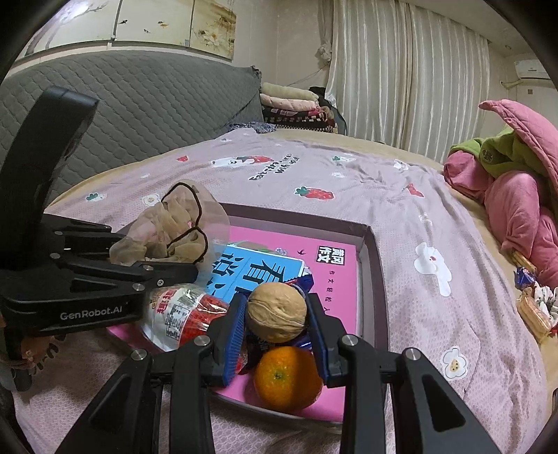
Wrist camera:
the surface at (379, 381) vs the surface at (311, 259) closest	The surface at (379, 381).
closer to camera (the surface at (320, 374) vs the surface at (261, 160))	The surface at (320, 374).
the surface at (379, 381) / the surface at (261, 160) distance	24 inches.
